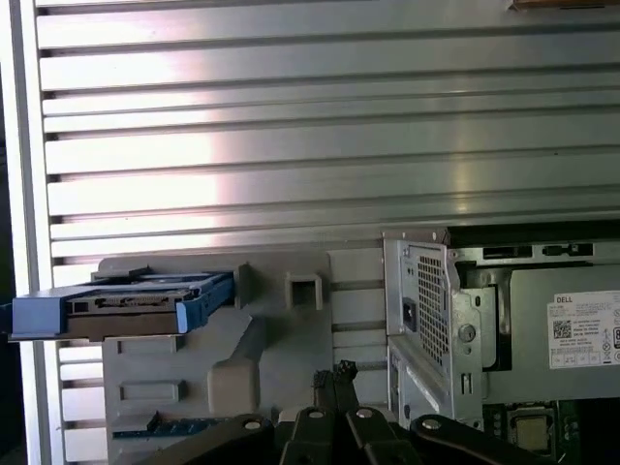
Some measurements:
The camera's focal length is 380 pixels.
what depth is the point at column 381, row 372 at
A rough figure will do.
Roughly 371 mm.
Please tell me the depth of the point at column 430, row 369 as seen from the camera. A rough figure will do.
Roughly 269 mm.
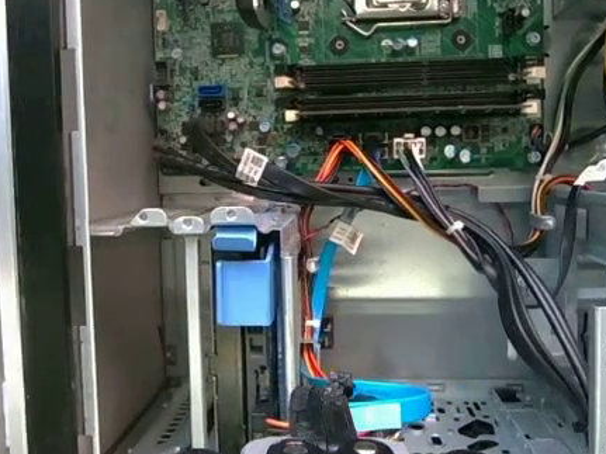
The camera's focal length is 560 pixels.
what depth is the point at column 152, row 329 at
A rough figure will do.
Roughly 356 mm.
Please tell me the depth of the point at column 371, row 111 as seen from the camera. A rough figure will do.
Roughly 332 mm.
